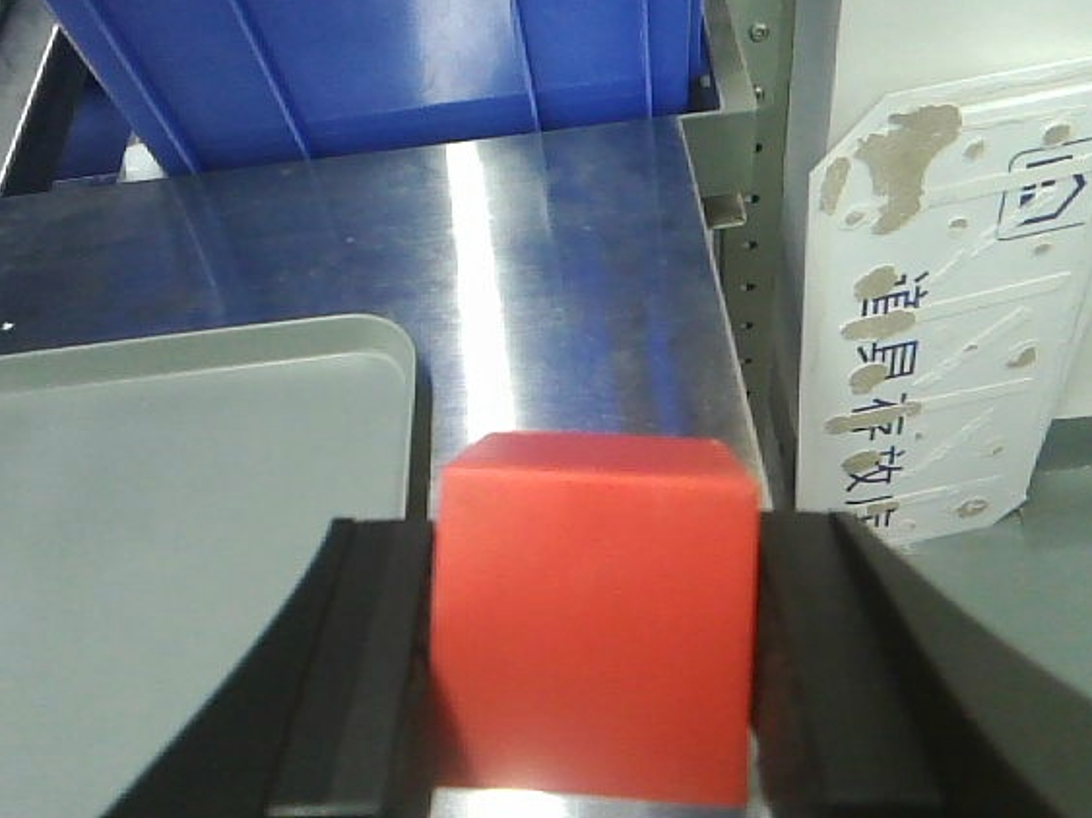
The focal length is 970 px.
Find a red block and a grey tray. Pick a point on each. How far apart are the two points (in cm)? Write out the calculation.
Red block: at (594, 607), depth ≈ 9.7 cm
Grey tray: at (165, 530), depth ≈ 37.4 cm
Offset across the image ≈ 16.9 cm
Depth offset = 37.4 - 9.7 = 27.7 cm
Straight-line distance = sqrt(offset across the image^2 + depth offset^2) = sqrt(16.9^2 + 27.7^2) = 32.4 cm
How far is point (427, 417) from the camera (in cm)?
40.2
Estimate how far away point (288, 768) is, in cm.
7.6
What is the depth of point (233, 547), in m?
0.366
